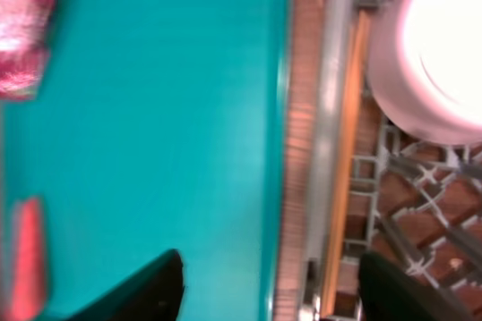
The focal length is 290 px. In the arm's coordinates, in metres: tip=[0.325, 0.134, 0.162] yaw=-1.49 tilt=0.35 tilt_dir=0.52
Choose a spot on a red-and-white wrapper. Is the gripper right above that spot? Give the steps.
Red-and-white wrapper: pixel (17, 17)
Where the gripper would land: (300, 178)
Offset right in the image ≈ -0.262 m
Offset up in the image ≈ 0.145 m
Image right, in the arm's axes = (cos(yaw), sin(yaw)) = (cos(-1.49), sin(-1.49)) = (0.081, -0.997)
Image up, in the arm's axes = (-sin(yaw), cos(yaw)) = (0.997, 0.081)
Move = offset right × image right + offset up × image up = -0.262 × (0.081, -0.997) + 0.145 × (0.997, 0.081) = (0.123, 0.273) m
New position = tip + move = (0.325, 0.134) + (0.123, 0.273) = (0.448, 0.407) m
Distance to move = √(0.123² + 0.273²) = 0.299 m
Lined up (within 0.02 m)? 0.299 ≥ 0.02, so no
